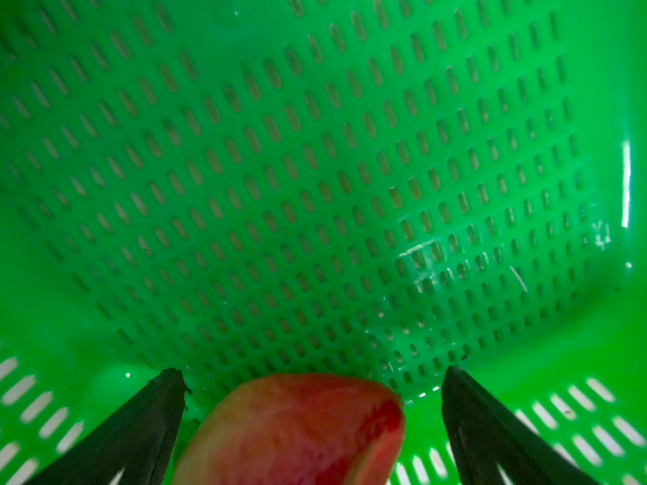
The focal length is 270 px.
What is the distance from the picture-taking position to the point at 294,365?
0.11 metres

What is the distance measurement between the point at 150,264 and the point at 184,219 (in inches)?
0.79

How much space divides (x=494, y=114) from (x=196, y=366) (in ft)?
0.45

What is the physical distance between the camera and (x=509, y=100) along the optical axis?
0.09 metres

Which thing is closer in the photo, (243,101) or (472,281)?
(243,101)

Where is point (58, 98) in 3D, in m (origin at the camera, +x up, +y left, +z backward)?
(0.039, 0.076, -0.072)

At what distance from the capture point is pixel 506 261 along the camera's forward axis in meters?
0.11

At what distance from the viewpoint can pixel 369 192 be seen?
3.67 inches

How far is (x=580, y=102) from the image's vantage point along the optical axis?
0.303 ft

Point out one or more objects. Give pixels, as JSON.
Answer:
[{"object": "strawberry", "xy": [294, 428]}]

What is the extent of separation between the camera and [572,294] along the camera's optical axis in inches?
4.71

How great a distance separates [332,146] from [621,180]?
108 millimetres

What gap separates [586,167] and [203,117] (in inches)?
5.21

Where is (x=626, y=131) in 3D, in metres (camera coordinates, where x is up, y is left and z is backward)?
(0.036, -0.104, -0.097)

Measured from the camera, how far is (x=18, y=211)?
0.08 metres

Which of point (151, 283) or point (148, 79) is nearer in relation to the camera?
point (148, 79)

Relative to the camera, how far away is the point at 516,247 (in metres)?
0.11
